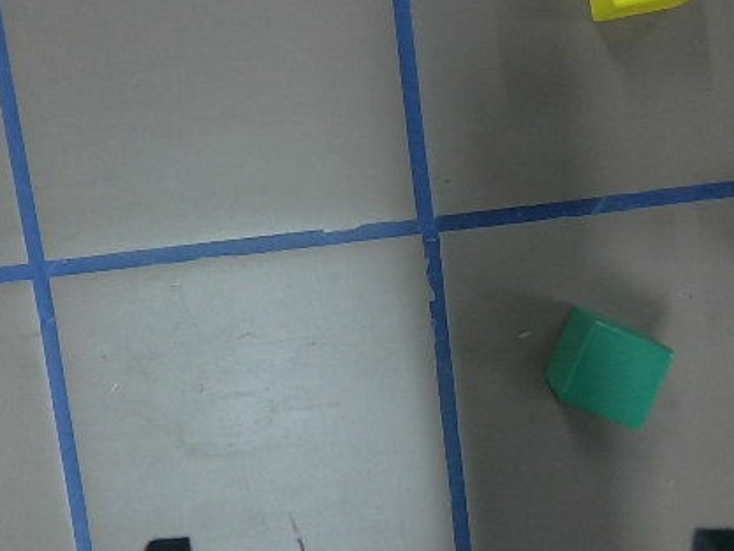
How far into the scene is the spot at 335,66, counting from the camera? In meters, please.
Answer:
0.478 m or so.
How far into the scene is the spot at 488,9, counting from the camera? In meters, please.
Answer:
0.472 m or so.
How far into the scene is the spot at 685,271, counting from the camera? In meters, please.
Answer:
0.493 m or so.
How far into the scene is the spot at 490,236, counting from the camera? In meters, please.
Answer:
0.491 m or so.
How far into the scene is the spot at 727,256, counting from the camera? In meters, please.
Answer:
0.491 m or so.
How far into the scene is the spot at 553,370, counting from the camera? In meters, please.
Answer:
0.482 m or so.
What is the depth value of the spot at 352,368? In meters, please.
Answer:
Maybe 0.504 m.
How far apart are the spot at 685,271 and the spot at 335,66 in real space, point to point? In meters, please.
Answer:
I get 0.244 m.
